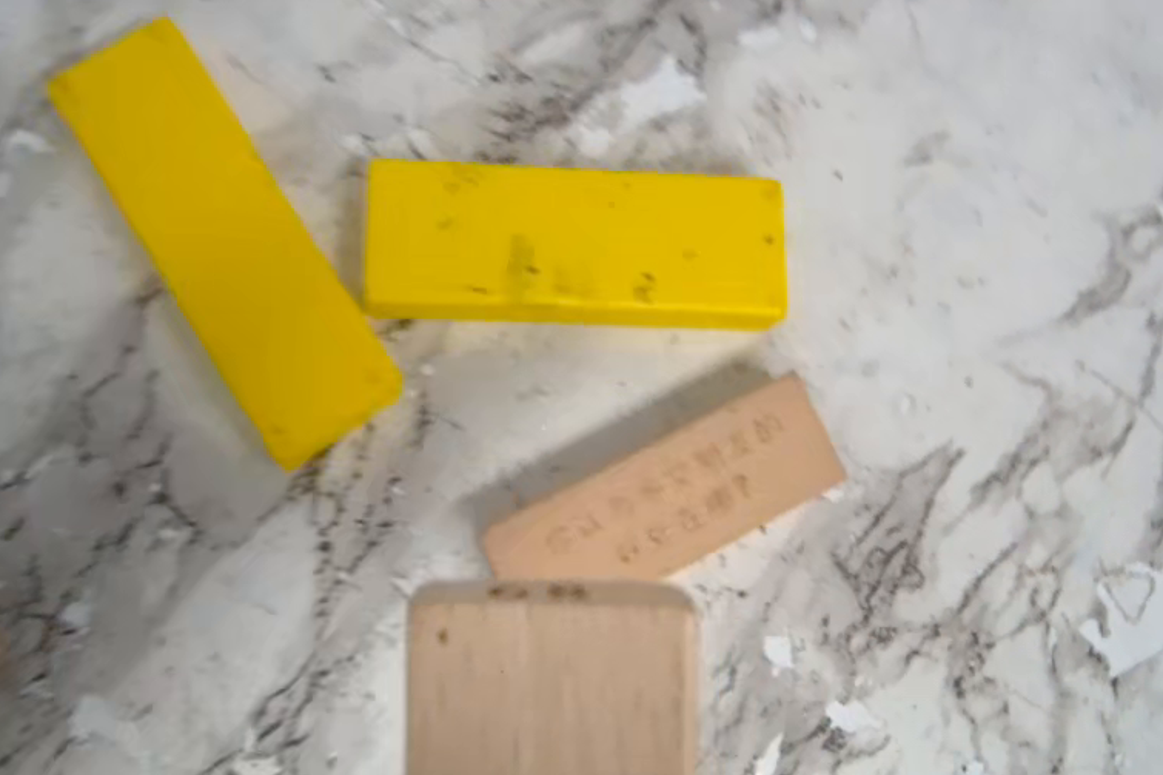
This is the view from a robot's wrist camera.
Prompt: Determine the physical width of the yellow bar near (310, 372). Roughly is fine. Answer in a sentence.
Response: The width across the yellow bar near (310, 372) works out to 1 in.

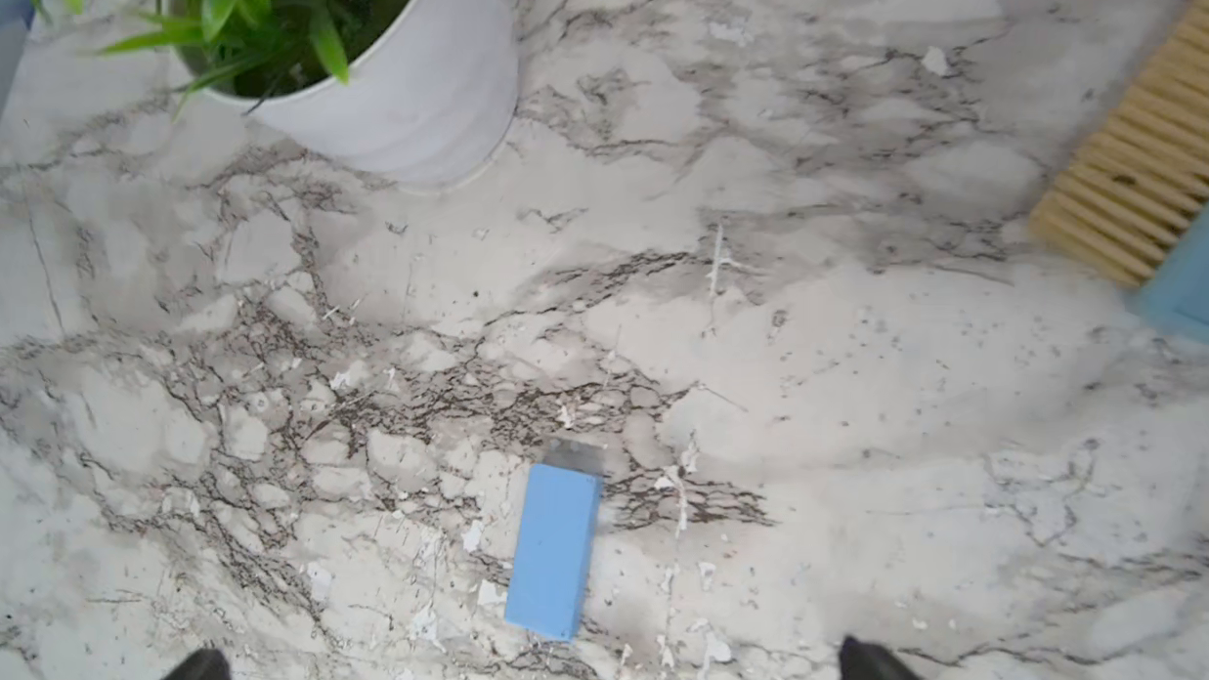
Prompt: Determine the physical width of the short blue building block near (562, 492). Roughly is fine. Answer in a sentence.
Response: The width across the short blue building block near (562, 492) works out to 1 in.

